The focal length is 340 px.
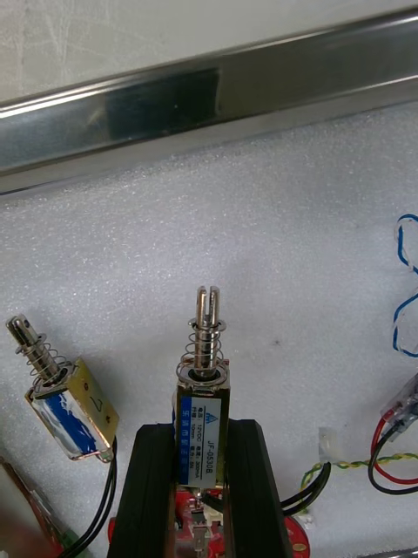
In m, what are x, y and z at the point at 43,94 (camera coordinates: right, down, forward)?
(-0.029, -0.032, 0.062)

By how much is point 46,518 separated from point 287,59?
0.184 m

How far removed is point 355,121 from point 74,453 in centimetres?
13.4

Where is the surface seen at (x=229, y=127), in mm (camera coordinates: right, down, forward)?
(6, -29, 70)

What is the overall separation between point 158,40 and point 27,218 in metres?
0.059

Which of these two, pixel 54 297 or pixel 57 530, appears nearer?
pixel 54 297

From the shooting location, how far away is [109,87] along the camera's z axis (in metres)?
0.062

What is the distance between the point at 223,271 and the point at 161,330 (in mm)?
29

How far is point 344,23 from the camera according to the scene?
2.41 inches

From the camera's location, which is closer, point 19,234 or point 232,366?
point 19,234

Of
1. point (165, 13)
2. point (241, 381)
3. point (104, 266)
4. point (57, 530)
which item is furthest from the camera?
point (57, 530)

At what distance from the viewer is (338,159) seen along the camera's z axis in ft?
0.321

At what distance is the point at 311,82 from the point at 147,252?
62 mm

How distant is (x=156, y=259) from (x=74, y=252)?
2.4 centimetres

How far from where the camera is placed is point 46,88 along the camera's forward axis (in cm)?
8.6

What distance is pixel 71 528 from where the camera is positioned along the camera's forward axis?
152 millimetres

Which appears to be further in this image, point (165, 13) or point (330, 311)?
point (330, 311)

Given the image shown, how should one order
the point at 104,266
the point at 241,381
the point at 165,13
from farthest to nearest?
1. the point at 241,381
2. the point at 104,266
3. the point at 165,13

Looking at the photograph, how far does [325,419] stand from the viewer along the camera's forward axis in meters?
0.139

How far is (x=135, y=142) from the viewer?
66 millimetres

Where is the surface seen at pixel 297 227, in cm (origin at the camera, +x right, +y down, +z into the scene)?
(3.0, -1.3, 10.5)

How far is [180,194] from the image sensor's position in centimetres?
9.8

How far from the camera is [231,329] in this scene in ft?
0.385
